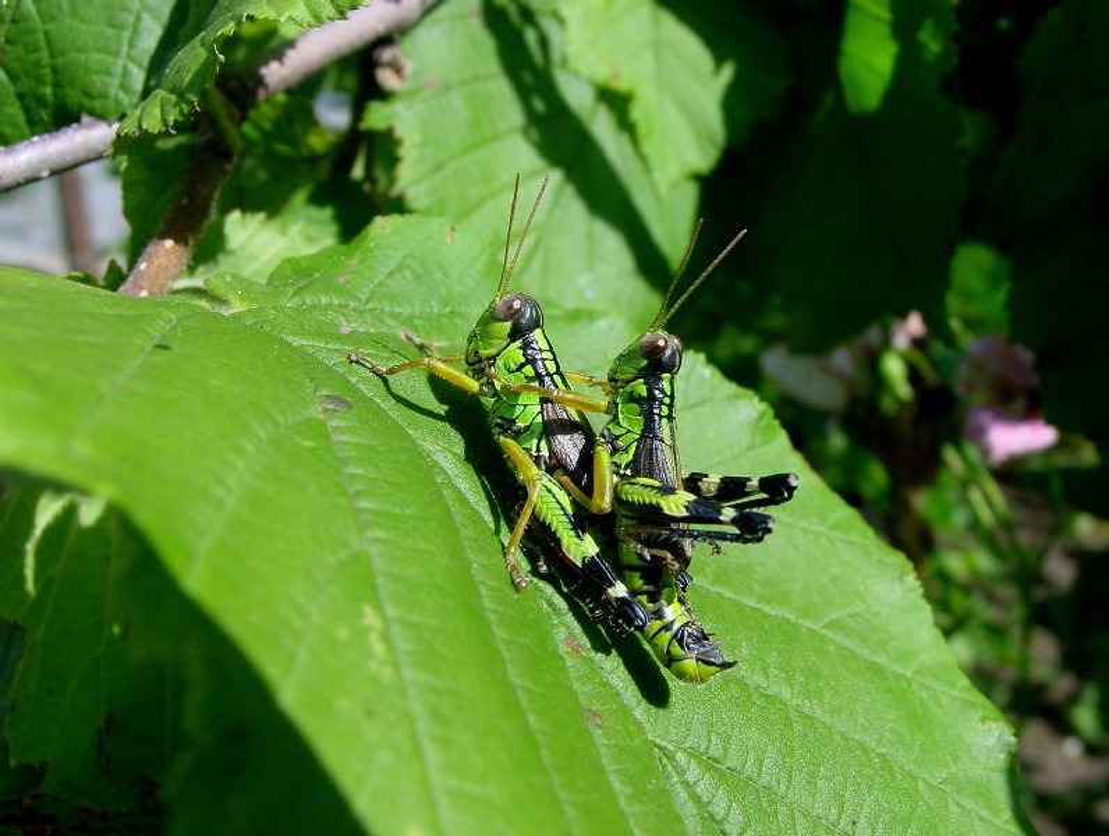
I'm trying to tell which is farther from the camera, the spot at pixel (932, 107) or the spot at pixel (829, 697). Use a full sentence.
Answer: Of the spot at pixel (932, 107) and the spot at pixel (829, 697), the one farther from the camera is the spot at pixel (932, 107).
Check: the green grasshopper at (663, 495) nearer than 20 cm to camera? (yes/no)
Answer: Yes.
Could you tell me how far apart the green grasshopper at (663, 495) and the spot at pixel (190, 567) really are? Use a full sentence.
Answer: distance from the green grasshopper at (663, 495) to the spot at pixel (190, 567) is roughly 3.8 cm
What distance is there between the spot at pixel (932, 107) and the spot at pixel (829, 697)? Use a full sentence.
Answer: The 3D distance between the spot at pixel (932, 107) and the spot at pixel (829, 697) comes to 4.7 cm.
